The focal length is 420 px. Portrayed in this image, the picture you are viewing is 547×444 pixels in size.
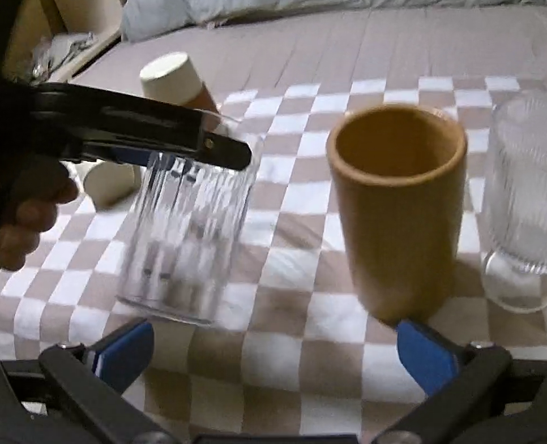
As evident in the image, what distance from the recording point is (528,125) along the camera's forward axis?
0.613 ft

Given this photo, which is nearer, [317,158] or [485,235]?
[485,235]

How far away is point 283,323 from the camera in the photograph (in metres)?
0.278

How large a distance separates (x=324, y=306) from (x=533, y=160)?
16.5cm

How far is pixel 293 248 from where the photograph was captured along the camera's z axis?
0.323m

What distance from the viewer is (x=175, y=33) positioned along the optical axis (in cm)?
103.5

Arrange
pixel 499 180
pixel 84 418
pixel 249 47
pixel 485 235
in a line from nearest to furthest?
pixel 84 418, pixel 499 180, pixel 485 235, pixel 249 47

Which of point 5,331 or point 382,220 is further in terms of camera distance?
point 5,331

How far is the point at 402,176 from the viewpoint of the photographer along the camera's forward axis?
239mm

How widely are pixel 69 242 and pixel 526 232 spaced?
0.399 m

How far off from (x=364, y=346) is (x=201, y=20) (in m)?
0.998

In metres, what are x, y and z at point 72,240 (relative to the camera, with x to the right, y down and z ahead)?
(-0.207, 0.019, 0.400)

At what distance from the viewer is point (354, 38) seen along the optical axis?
0.779 m

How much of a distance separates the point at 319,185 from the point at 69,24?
1.243m

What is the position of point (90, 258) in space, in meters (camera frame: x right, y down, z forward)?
(-0.173, 0.035, 0.372)

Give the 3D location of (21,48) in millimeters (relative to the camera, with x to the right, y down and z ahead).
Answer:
(-748, -512, 1012)

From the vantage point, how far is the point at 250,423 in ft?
0.774

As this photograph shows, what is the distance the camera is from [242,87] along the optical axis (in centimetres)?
72.2

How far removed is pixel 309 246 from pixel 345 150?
119 millimetres

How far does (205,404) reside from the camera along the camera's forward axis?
0.823 feet

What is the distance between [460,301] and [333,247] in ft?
0.340

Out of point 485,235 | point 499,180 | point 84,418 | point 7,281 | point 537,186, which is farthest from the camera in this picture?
point 7,281

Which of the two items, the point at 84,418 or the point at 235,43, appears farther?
the point at 235,43
